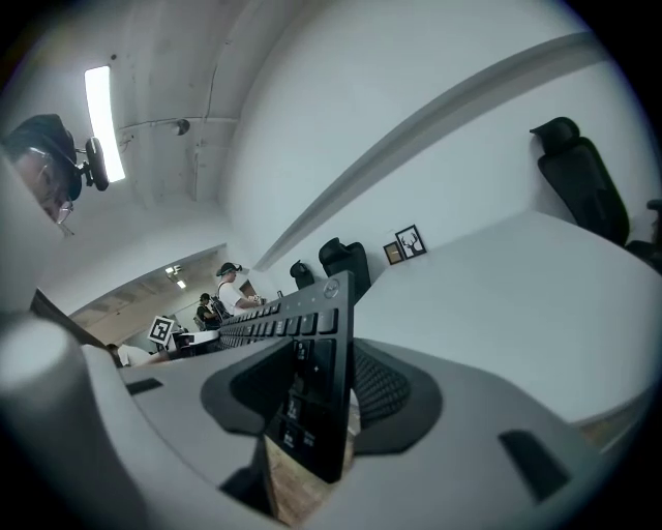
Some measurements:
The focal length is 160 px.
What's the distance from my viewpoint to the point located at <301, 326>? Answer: Roughly 11.1 cm.
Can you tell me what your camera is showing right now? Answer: A tilted fisheye view of a white room shows a black keyboard at my gripper, with a white table, dark office chairs and several people around.
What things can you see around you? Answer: I can see a black keyboard, my gripper's jaws, a white table, black chairs, two small framed pictures, a black-and-white square marker, ceiling lights and some people wearing caps.
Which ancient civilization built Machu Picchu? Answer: Machu Picchu was built by the Inca in the fifteenth century.
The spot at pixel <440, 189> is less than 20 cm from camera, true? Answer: no
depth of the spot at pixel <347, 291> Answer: Depth: 10.5 cm.
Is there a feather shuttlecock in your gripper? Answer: No, there is no shuttlecock in my gripper; it is by a black keyboard.
